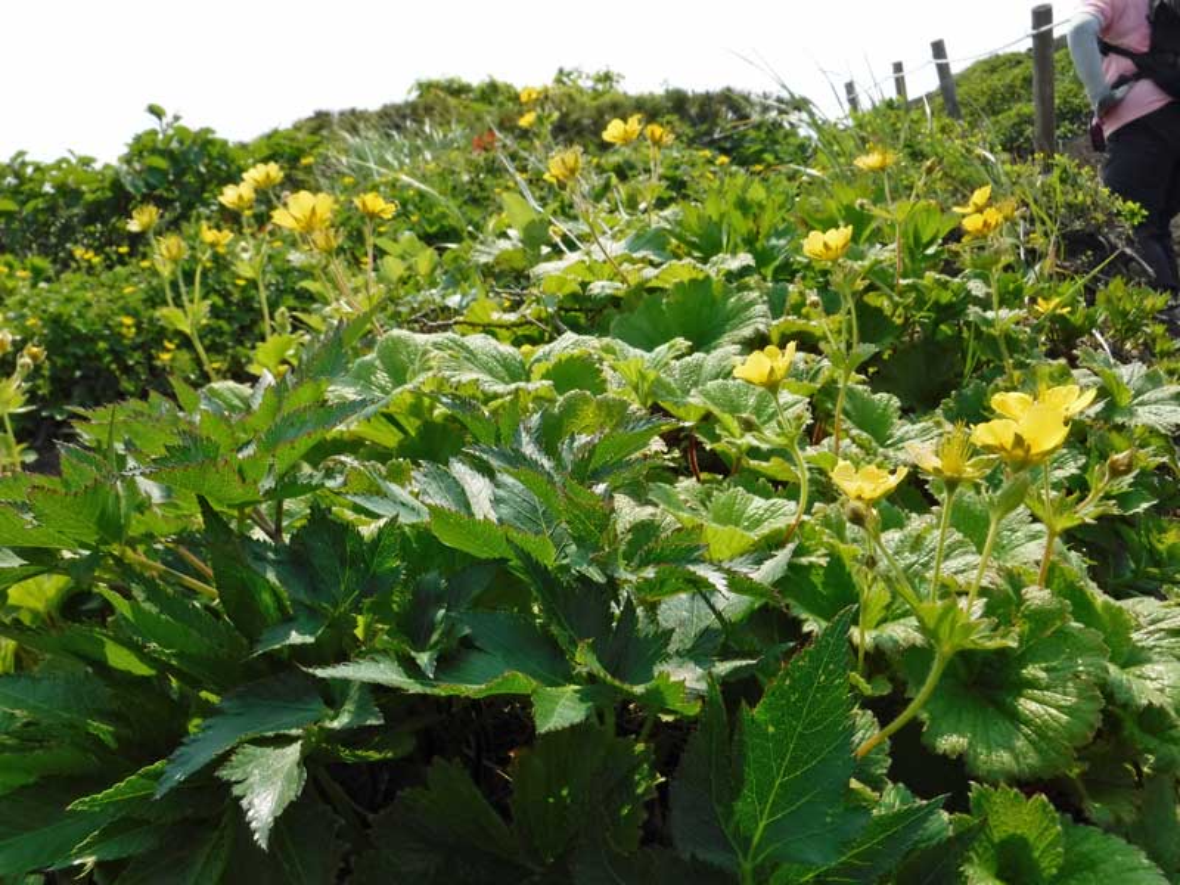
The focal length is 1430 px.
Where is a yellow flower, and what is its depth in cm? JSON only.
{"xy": [1024, 435], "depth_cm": 40.4}
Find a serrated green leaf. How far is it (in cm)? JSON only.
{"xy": [1018, 696], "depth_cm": 44.6}
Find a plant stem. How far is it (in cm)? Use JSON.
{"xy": [941, 543], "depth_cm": 40.9}
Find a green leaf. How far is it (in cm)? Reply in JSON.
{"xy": [798, 760], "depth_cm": 36.0}
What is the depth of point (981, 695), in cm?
45.3
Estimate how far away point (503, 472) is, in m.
0.434
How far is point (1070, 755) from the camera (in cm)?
43.2
